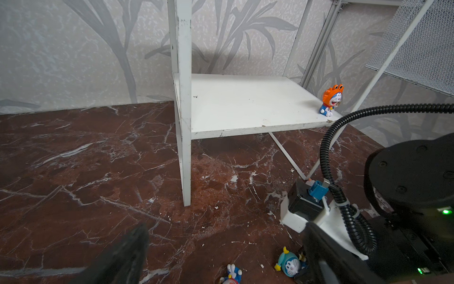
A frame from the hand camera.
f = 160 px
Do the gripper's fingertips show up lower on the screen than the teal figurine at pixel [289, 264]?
no

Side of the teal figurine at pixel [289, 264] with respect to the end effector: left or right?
right

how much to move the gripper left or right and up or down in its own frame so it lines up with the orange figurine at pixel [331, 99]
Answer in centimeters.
right: 18.1 centimeters, then up: 2.7 centimeters

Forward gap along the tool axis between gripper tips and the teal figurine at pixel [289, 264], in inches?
2.8 inches

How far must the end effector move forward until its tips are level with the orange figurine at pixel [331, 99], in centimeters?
20.6 centimeters

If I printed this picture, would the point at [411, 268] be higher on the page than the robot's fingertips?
no

